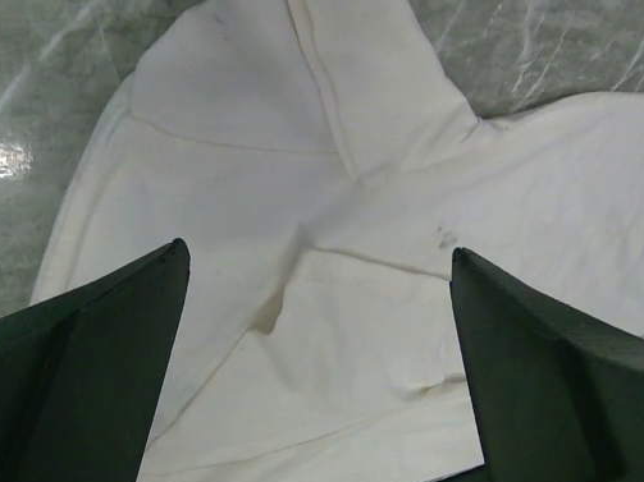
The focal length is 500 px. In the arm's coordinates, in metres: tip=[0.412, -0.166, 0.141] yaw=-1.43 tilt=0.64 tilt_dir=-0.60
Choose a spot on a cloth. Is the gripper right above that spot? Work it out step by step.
Cloth: pixel (292, 133)
Where the gripper would land: (216, 140)
Offset right in the image ≈ 0.041 m
Offset up in the image ≈ -0.002 m
Image right, in the arm's axes = (cos(yaw), sin(yaw)) = (cos(-1.43), sin(-1.43)) = (0.140, -0.990)
Image up, in the arm's axes = (-sin(yaw), cos(yaw)) = (0.990, 0.140)
Move = offset right · image right + offset up · image up = 0.041 · (0.140, -0.990) + (-0.002) · (0.990, 0.140) = (0.004, -0.041) m
Goal = tip + move = (0.412, -0.166) + (0.004, -0.041) = (0.416, -0.207) m
Length of the move = √(0.004² + (-0.041)²) = 0.041 m
Lined up (within 0.02 m)? 0.041 ≥ 0.02, so no
